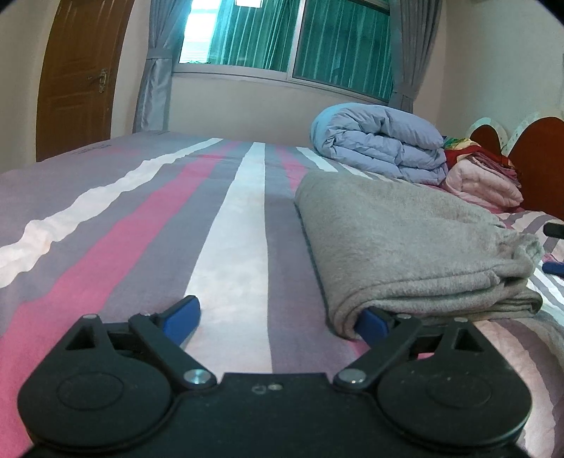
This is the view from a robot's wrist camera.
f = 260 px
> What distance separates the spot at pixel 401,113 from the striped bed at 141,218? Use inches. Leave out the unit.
37.3
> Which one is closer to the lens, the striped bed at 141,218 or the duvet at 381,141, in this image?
striped bed
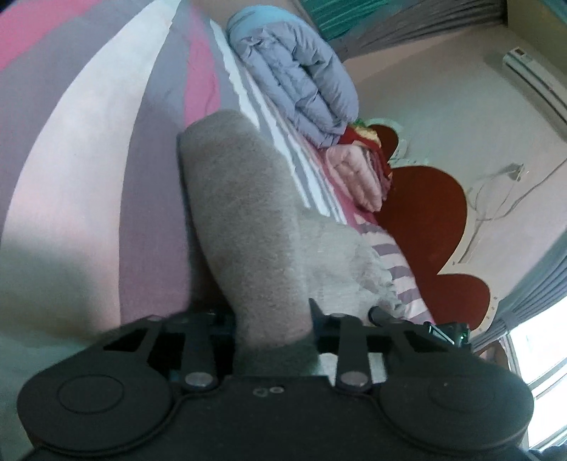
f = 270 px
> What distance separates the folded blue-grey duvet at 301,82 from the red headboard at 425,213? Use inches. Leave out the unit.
36.6
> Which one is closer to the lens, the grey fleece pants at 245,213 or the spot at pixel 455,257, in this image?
grey fleece pants at 245,213
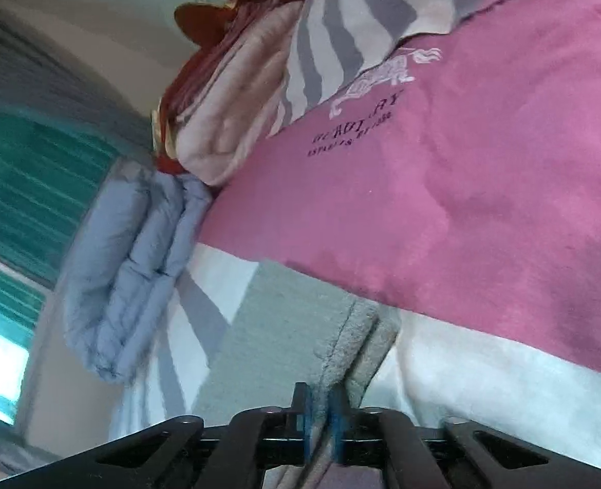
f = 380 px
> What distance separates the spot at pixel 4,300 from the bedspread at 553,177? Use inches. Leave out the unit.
127.8
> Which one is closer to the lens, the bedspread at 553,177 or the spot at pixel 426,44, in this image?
bedspread at 553,177
